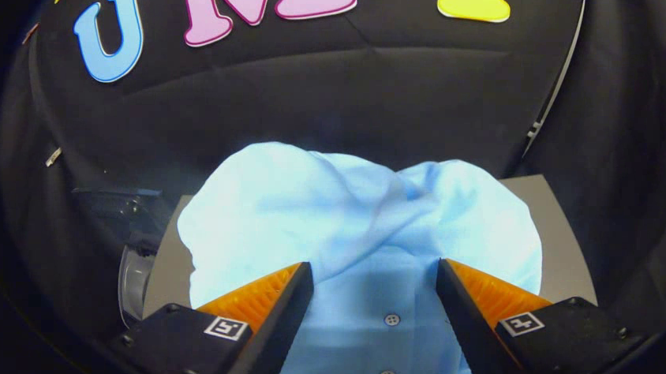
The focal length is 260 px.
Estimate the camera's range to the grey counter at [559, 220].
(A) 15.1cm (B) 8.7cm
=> A
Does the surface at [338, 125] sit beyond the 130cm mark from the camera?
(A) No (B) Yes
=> A
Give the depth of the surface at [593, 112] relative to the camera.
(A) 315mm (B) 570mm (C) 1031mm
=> A
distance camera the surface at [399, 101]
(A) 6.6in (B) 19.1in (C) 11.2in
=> B
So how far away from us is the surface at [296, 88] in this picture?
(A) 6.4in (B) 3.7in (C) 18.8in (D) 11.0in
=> C
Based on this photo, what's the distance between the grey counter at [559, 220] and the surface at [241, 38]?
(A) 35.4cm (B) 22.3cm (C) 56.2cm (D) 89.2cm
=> C
